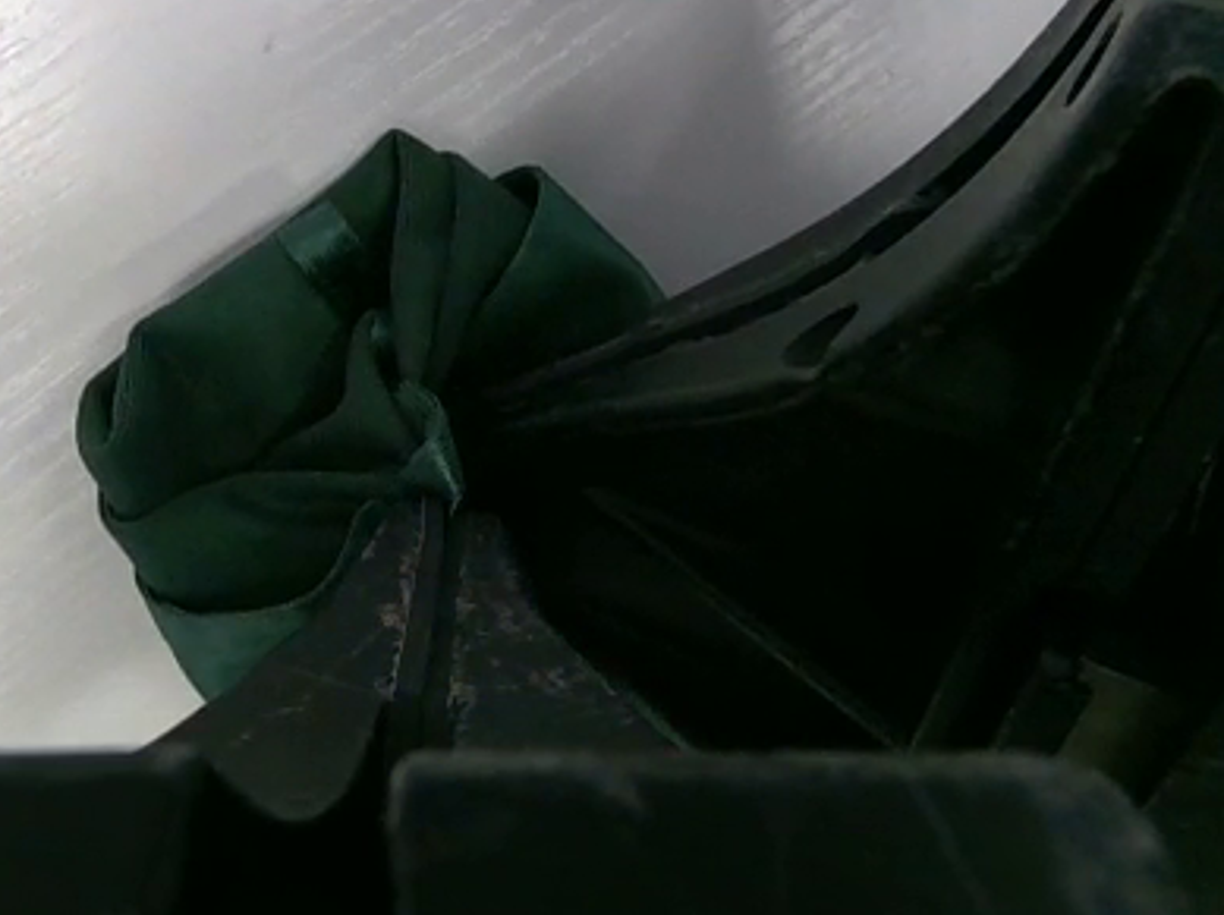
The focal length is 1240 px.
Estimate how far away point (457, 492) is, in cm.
15.0
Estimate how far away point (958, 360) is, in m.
0.106
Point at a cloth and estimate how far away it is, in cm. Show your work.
Location: (281, 397)
Edge pixels: (127, 551), (567, 195)
Size in the image = √((567 - 127)² + (551 - 195)²) = 566 px
True size ≈ 7.4 cm
Depth = focal length × true size / size in the image = 1240 × 7.4 / 566 = 16.2 cm
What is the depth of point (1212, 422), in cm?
9.4
